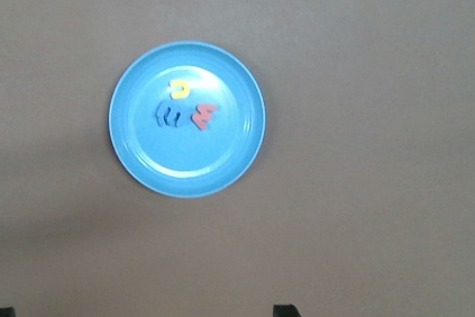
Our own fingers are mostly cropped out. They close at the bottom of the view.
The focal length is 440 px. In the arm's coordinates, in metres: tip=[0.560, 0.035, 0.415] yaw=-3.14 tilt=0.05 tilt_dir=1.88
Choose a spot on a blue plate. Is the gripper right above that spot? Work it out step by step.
Blue plate: at (186, 118)
Where the gripper would land: (159, 149)
Gap right in the picture ≈ 0.036 m
Gap up in the picture ≈ 0.040 m
Picture right, in the arm's axes = (cos(yaw), sin(yaw)) = (cos(-3.14), sin(-3.14)) = (-1.000, -0.002)
Picture up, in the arm's axes = (-sin(yaw), cos(yaw)) = (0.002, -1.000)
Move = gap right × picture right + gap up × picture up = 0.036 × (-1.000, -0.002) + 0.040 × (0.002, -1.000) = (-0.036, -0.040) m
Goal = tip + move = (0.560, 0.035) + (-0.036, -0.040) = (0.524, -0.005) m
Distance to move = √((-0.036)² + (-0.040)²) = 0.054 m
Lined up (within 0.02 m)? 0.054 ≥ 0.02, so no
